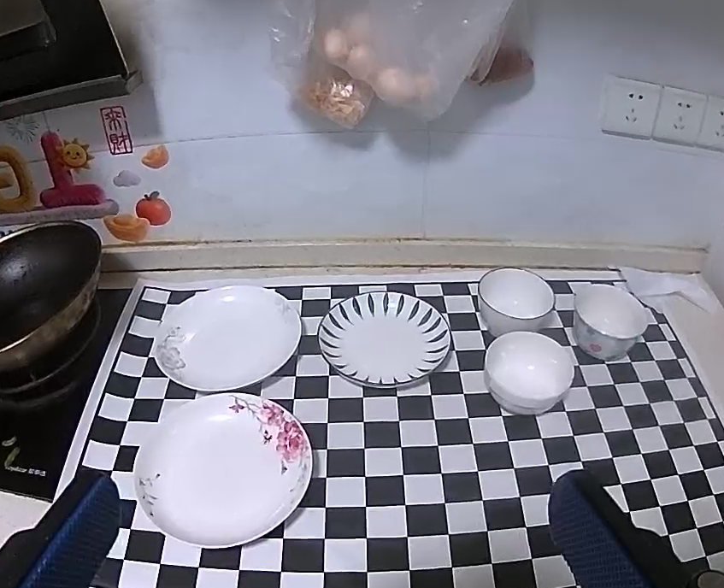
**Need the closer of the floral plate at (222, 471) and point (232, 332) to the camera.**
the floral plate at (222, 471)

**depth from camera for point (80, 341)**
639 mm

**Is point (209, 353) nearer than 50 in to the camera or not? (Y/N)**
Y

